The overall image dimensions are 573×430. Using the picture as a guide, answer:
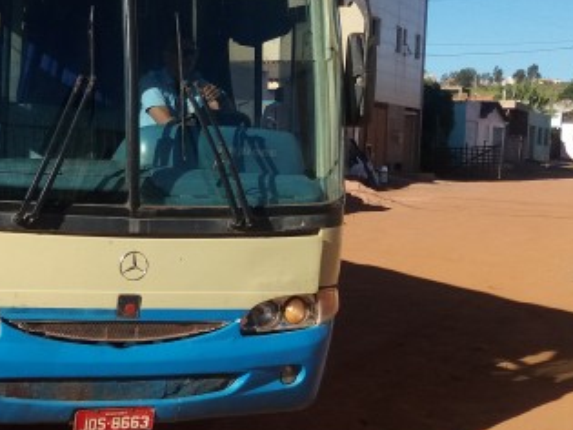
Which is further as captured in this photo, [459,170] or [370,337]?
[459,170]

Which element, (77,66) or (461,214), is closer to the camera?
(77,66)

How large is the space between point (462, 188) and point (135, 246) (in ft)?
122

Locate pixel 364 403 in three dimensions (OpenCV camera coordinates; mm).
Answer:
(560, 1362, 8309)

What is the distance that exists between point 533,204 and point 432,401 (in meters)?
26.0

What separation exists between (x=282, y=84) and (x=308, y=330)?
1.30m

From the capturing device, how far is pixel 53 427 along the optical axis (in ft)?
23.0

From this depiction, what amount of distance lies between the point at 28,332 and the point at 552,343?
6.93m

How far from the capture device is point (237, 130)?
225 inches

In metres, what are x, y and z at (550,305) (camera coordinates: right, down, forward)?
(3.01, 1.03, 13.37)

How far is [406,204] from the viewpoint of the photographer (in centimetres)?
3225

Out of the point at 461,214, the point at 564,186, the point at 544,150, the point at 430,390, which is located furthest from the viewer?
the point at 544,150

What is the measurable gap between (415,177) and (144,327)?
41133 mm

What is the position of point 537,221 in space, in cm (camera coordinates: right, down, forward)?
(583, 14, 2712)

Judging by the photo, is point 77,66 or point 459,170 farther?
point 459,170

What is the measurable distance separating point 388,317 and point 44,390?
7.11 m

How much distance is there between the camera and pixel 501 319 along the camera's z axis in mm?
12297

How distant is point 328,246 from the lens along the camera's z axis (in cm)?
591

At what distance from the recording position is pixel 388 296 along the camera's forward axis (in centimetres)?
1381

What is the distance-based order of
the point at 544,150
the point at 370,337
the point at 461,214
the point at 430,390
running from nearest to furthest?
the point at 430,390 < the point at 370,337 < the point at 461,214 < the point at 544,150

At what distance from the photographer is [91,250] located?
5.26 m

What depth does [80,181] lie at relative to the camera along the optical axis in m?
5.24

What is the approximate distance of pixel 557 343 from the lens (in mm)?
11088
